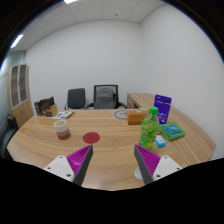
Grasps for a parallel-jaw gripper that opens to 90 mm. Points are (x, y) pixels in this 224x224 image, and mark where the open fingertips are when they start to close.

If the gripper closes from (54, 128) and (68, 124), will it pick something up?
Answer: Yes

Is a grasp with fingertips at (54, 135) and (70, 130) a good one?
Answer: No

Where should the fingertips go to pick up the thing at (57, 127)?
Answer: [[54, 130], [69, 126]]

